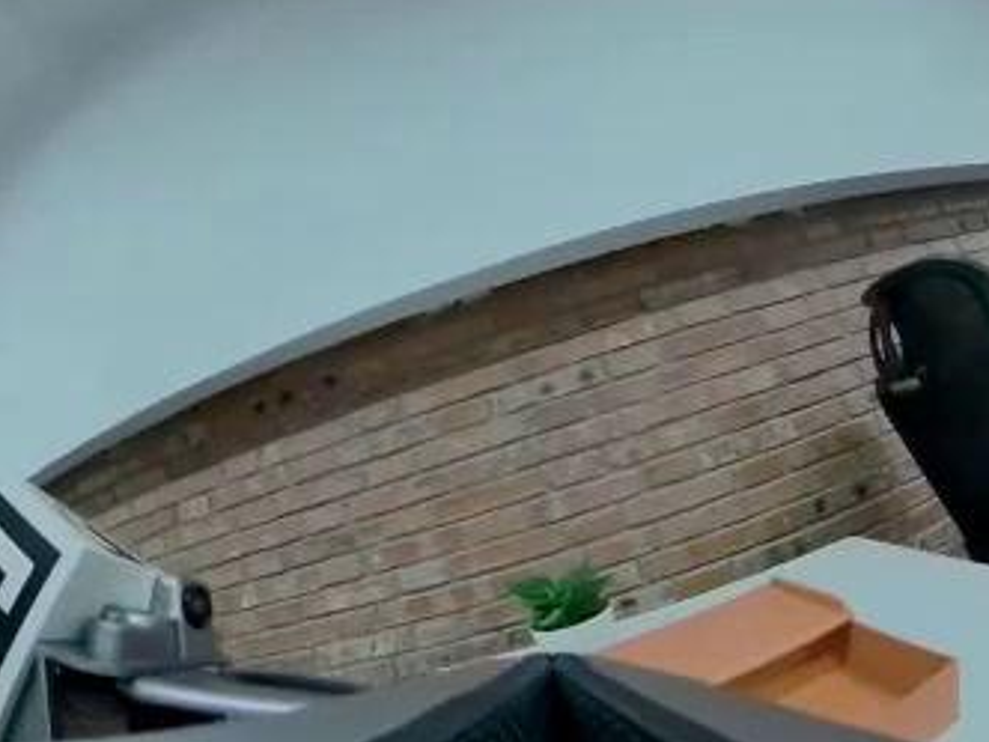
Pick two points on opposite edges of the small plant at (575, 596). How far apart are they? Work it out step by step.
True size ≈ 10.6 cm
Edges: (528, 608), (609, 588)
Size in the image = sqrt((609 - 528)^2 + (608 - 588)^2) = 83 px
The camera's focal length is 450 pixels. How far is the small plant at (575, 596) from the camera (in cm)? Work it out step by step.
Distance from the camera = focal length * true size / size in the image = 450 * 10.6 / 83 = 57.5 cm
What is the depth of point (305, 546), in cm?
91.8
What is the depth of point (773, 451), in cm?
88.9
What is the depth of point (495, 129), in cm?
83.3
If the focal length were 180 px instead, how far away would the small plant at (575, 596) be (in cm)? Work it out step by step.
Distance from the camera = focal length * true size / size in the image = 180 * 10.6 / 83 = 23.0 cm
